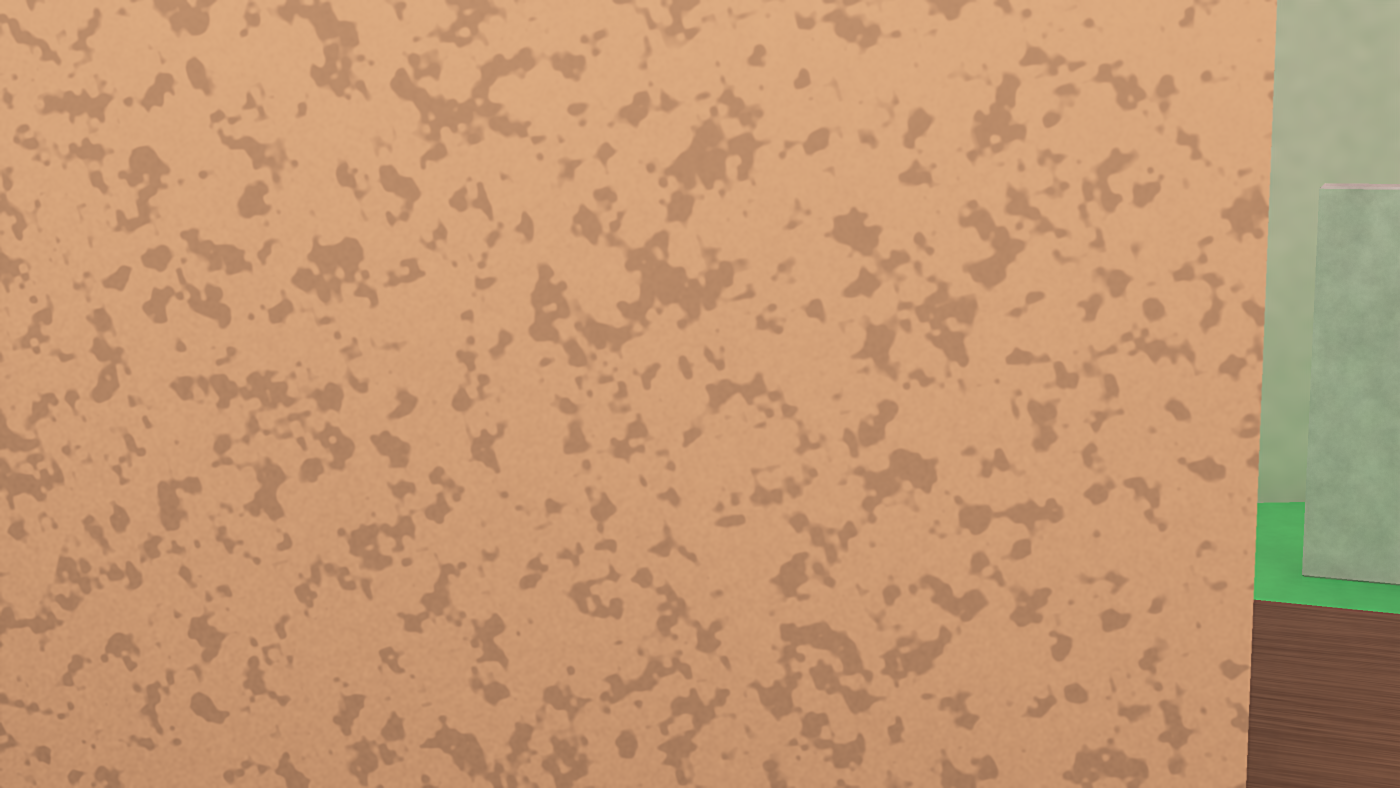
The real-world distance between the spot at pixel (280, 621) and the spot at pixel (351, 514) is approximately 1.3 centimeters.
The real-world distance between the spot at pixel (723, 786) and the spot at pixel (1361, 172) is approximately 379.2 centimeters.
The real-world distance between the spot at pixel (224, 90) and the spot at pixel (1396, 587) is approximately 334.0 centimeters.
